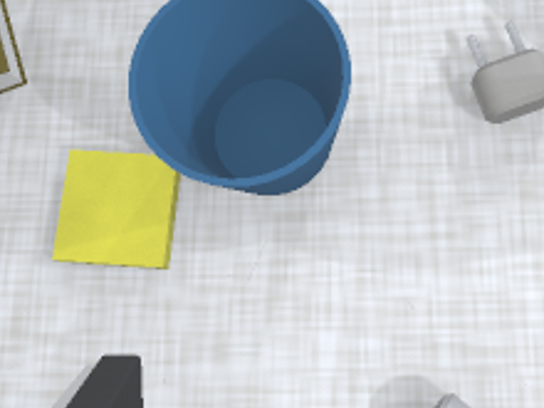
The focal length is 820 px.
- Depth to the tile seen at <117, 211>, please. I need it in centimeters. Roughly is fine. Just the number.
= 38
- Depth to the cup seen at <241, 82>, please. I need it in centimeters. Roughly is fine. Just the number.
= 38
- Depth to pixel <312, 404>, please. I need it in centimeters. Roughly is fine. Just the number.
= 36
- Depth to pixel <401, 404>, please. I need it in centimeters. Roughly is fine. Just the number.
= 36
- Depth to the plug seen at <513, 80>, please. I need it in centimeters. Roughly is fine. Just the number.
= 35
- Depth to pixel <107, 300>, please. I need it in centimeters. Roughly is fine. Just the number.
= 38
